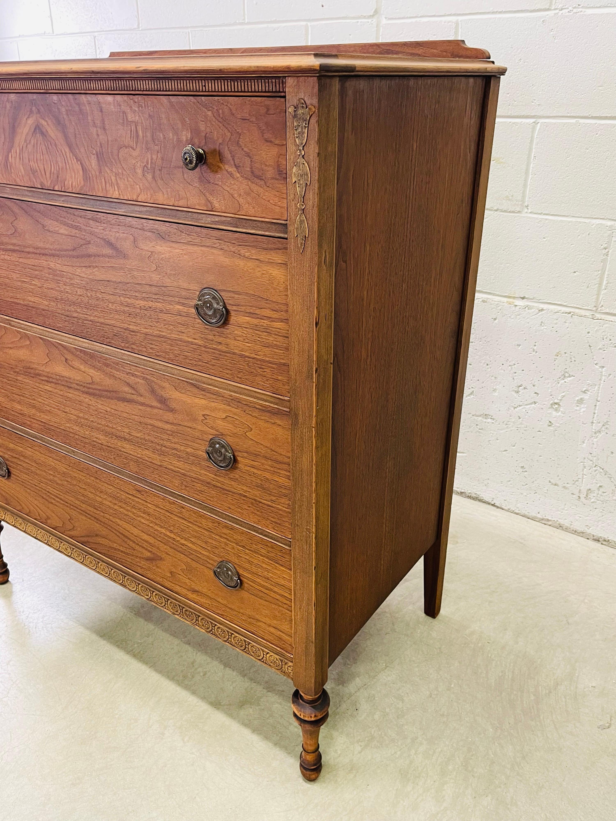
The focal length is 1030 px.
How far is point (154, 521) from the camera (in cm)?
190.9
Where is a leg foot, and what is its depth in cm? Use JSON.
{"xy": [310, 730], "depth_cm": 186.7}
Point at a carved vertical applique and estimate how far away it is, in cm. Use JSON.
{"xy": [301, 165], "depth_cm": 146.4}
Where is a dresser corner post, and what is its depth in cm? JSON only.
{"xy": [310, 387], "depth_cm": 158.3}
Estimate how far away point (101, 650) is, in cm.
219.3
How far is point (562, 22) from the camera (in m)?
2.189
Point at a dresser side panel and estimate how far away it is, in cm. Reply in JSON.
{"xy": [395, 328], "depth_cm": 175.6}
